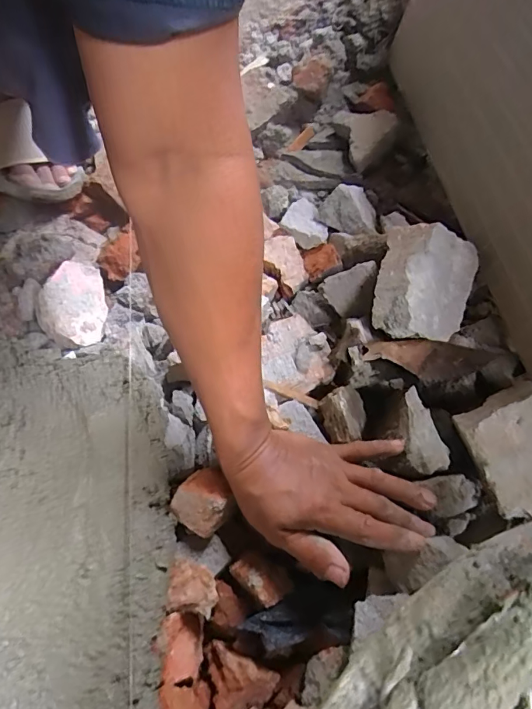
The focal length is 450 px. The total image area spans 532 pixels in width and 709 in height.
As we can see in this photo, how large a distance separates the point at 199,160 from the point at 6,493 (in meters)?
0.291

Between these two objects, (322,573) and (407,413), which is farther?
(407,413)

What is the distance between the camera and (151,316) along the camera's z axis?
0.489 m

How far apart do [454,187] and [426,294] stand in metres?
0.187

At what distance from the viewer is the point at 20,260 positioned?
0.478 meters

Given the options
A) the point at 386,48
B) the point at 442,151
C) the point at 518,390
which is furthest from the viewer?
the point at 386,48

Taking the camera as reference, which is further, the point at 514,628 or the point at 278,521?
the point at 278,521

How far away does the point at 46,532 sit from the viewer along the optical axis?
1.107ft

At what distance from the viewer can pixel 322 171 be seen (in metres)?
0.584

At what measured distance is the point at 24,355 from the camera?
40.7 centimetres

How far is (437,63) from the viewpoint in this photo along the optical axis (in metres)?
0.528

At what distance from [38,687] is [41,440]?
6.68 inches

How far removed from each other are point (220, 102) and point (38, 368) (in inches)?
11.27

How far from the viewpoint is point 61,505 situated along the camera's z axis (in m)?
0.347

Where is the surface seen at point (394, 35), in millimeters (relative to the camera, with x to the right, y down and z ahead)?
(182, -453, 640)

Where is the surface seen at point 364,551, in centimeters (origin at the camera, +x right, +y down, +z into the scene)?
(7.7, 15.4, 35.1)

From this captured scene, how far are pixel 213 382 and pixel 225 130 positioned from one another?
15.8 cm

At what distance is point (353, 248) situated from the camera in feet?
1.603

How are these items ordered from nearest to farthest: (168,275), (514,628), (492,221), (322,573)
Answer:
(514,628), (168,275), (322,573), (492,221)

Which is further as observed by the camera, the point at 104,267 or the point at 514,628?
the point at 104,267

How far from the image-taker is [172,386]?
0.443 m

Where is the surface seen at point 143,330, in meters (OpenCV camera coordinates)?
(-0.129, -0.025, 0.473)

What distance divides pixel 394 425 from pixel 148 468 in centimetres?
21.3
